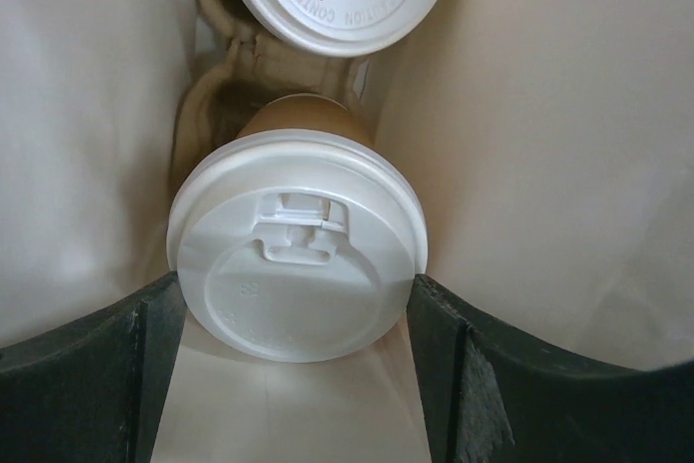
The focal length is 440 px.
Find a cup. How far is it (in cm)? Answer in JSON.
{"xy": [293, 268], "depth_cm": 13.8}
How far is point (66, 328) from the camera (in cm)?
9.4
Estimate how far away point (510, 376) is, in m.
0.072
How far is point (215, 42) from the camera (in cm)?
20.2
